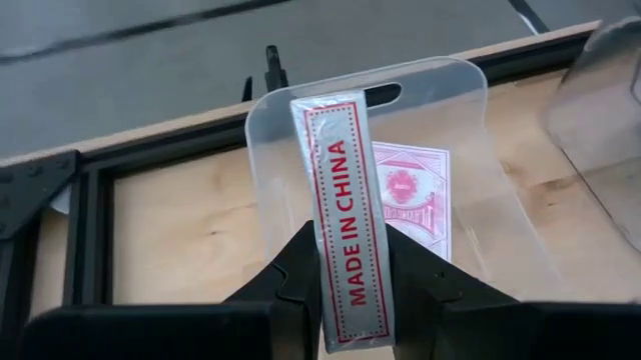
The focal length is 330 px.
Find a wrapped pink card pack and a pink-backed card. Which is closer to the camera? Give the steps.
Wrapped pink card pack: at (346, 215), depth ≈ 8.0 cm
Pink-backed card: at (411, 195), depth ≈ 21.6 cm
Depths: 8.0 < 21.6
Closer: wrapped pink card pack
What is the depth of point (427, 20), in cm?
155.5
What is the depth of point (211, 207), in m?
0.245
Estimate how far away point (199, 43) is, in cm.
154.9
